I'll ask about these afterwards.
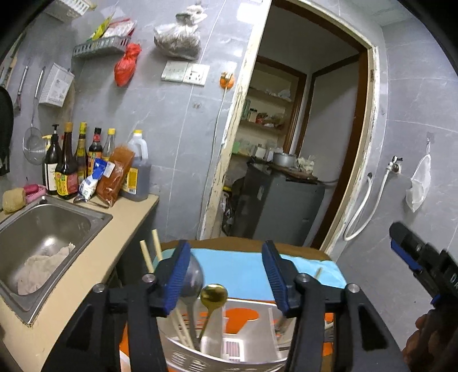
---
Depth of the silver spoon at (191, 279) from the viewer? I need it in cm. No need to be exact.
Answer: Approx. 16 centimeters
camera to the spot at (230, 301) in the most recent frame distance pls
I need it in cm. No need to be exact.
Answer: Approx. 17 centimeters
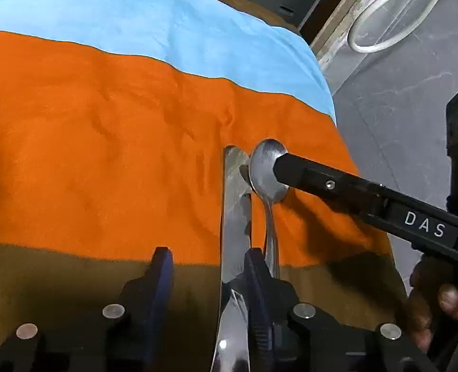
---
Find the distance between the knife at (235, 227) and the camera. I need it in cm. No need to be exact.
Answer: Approx. 16 centimeters
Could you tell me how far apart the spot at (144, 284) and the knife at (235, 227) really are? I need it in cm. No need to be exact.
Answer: Approx. 7 centimeters
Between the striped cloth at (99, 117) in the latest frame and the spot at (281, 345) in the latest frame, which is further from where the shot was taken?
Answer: The striped cloth at (99, 117) in the latest frame
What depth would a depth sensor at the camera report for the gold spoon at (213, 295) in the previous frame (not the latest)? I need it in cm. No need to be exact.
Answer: Approx. 16 centimeters
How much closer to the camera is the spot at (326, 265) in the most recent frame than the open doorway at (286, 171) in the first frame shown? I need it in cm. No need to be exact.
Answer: 110 centimeters
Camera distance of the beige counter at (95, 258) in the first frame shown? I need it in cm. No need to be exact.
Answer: Approx. 29 centimeters
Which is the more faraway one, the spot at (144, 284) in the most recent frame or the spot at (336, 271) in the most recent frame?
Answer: The spot at (336, 271) in the most recent frame
